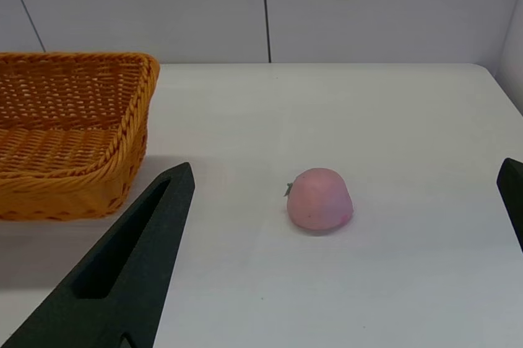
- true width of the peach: 6 centimeters
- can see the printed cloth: No
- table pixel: 406,311
